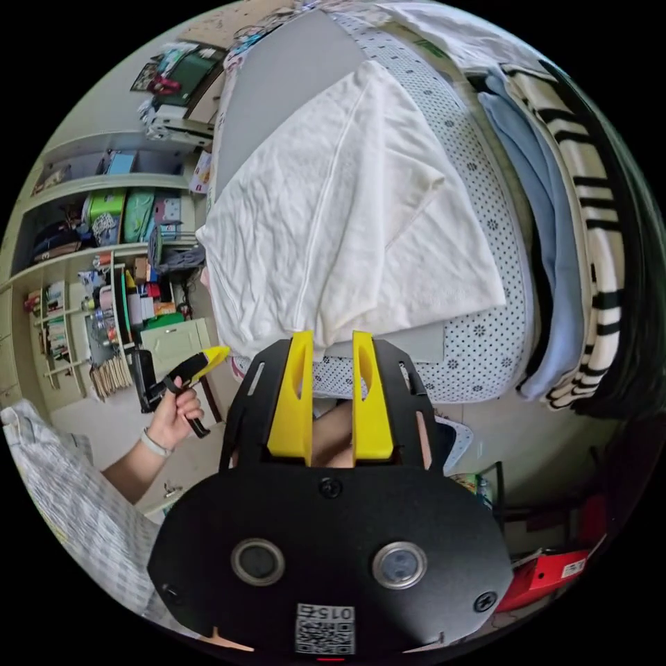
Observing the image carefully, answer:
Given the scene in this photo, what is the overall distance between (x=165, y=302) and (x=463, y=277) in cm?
232.8

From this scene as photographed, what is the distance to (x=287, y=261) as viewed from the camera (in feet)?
0.796

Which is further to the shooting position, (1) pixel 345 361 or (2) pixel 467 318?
(1) pixel 345 361

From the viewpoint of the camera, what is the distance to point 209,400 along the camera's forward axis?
195.1cm

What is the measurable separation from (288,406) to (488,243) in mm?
200

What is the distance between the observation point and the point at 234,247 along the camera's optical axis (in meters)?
0.294

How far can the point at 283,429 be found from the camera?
0.065 meters

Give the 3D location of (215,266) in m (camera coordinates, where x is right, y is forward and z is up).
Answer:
(-0.246, 0.343, 0.146)

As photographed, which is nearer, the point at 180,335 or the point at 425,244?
the point at 425,244

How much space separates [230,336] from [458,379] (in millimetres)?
373

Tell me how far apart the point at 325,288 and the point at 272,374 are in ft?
0.487

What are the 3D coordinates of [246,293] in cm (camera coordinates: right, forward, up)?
(-14.7, 30.0, 7.5)

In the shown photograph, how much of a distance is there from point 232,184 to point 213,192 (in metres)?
0.107

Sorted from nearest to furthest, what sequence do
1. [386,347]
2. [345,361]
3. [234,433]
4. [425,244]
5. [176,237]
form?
1. [234,433]
2. [386,347]
3. [425,244]
4. [345,361]
5. [176,237]

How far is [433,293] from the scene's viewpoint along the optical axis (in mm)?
161

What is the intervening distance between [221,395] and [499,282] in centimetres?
229.7

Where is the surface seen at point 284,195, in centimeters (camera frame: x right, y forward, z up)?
(-7.0, 22.0, 19.2)

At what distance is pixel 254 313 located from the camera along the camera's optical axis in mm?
296

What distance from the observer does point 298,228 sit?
22.1cm

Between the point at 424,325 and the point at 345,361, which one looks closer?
the point at 424,325

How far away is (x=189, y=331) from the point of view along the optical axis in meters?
1.550

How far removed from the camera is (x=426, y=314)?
0.169m

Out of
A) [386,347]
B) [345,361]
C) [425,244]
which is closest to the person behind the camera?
[386,347]
